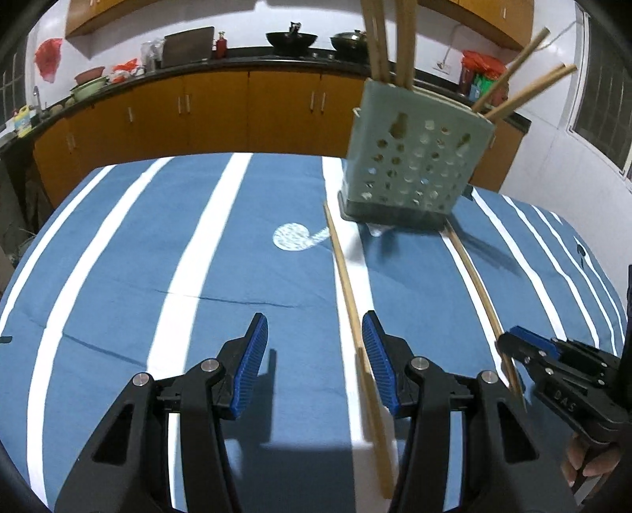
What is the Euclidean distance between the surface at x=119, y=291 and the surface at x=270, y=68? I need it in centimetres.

128.1 cm

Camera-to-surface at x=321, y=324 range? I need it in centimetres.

16.5 cm

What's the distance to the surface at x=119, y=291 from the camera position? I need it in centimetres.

15.5 cm

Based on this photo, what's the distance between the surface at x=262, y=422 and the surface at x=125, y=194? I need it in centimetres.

31.0 cm

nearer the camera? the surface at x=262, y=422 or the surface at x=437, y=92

The surface at x=262, y=422

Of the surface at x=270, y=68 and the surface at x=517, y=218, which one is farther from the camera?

The surface at x=270, y=68

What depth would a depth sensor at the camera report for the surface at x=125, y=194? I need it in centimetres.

24.2 cm

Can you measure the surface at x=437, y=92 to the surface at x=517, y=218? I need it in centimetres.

119.3 cm

